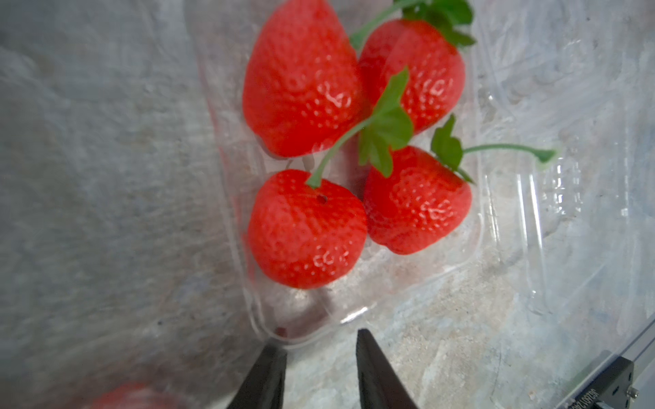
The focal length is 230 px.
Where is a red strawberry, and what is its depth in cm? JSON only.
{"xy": [305, 101], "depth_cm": 6.5}
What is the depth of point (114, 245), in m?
0.076
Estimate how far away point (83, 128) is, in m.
0.070
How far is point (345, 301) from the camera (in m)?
0.113
